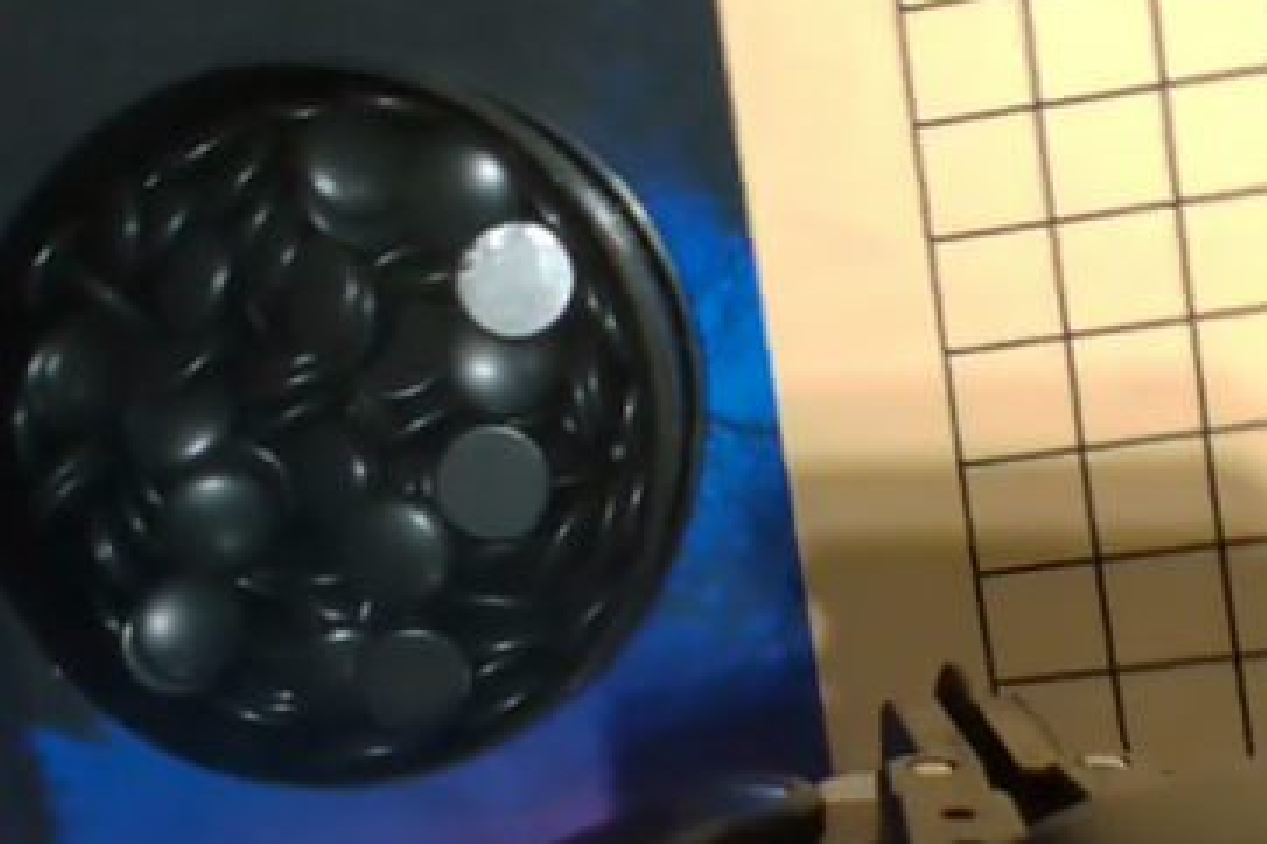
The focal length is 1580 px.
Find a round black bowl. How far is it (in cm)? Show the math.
Position in the image: (334, 404)
Opposite edges: (332, 71), (332, 782)
Apparent size = 782 − 71 = 711 px
Actual size ≈ 12.9 cm
Distance = focal length × actual size ÷ apparent size = 1580 × 12.9 ÷ 711 = 28.7 cm
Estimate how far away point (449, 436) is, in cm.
28.2
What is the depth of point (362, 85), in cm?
27.9
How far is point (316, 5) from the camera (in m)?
0.32
